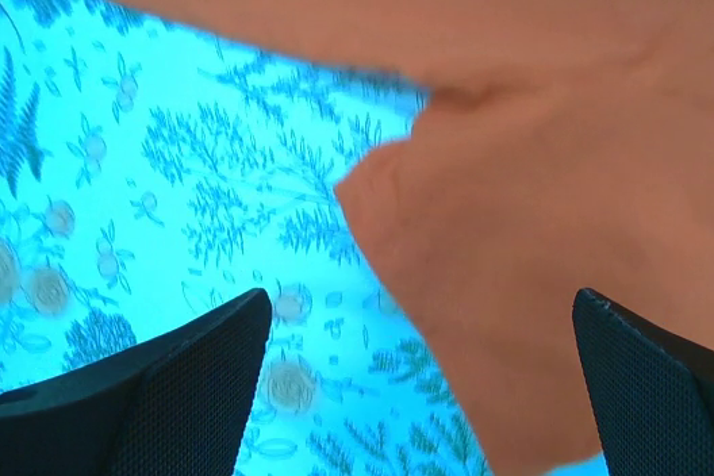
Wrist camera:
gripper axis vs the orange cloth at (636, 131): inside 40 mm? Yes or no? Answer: no
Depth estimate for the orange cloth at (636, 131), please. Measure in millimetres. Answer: 202 mm
